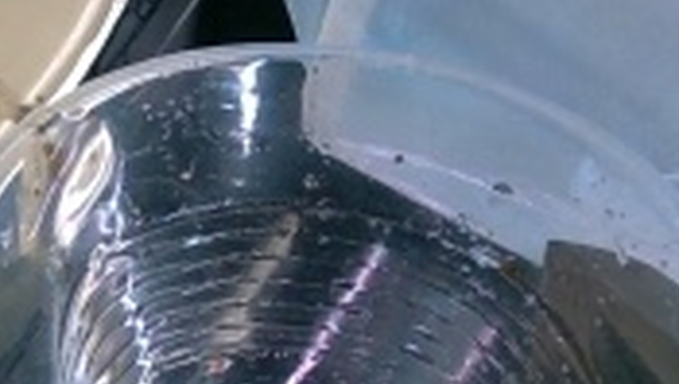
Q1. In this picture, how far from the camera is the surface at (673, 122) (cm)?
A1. The surface at (673, 122) sits about 13.6 cm away.

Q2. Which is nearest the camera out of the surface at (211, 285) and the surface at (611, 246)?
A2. That's the surface at (611, 246).

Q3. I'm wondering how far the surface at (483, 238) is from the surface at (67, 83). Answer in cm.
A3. Approximately 7.8 cm.

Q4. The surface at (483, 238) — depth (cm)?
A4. It's about 13.1 cm away.

